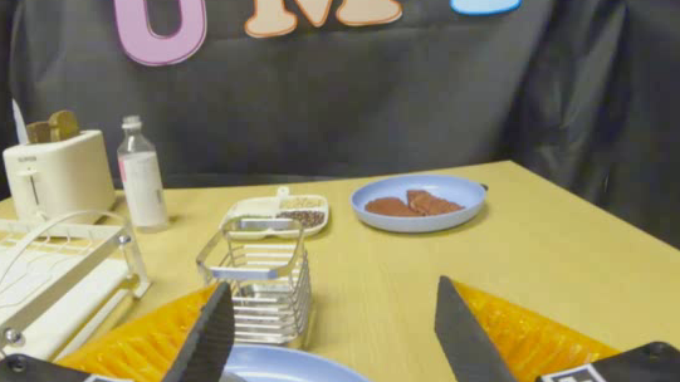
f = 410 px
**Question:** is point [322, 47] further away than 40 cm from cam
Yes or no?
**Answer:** yes

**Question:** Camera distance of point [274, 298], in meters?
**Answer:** ~0.31 m

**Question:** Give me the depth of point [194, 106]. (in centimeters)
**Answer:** ~92 cm

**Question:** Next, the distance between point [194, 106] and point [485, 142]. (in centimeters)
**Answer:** ~68 cm

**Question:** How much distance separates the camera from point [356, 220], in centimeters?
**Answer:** ~58 cm

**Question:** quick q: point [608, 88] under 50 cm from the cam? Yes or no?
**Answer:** no

